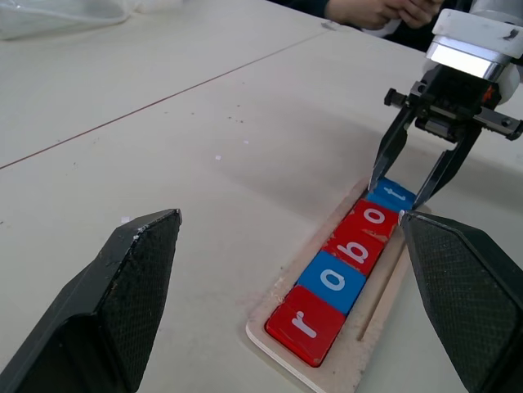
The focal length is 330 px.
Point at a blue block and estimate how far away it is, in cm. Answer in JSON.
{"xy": [328, 277], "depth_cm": 18.2}
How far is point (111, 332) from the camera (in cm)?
6.0
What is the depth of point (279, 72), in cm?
39.6
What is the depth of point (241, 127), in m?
0.293
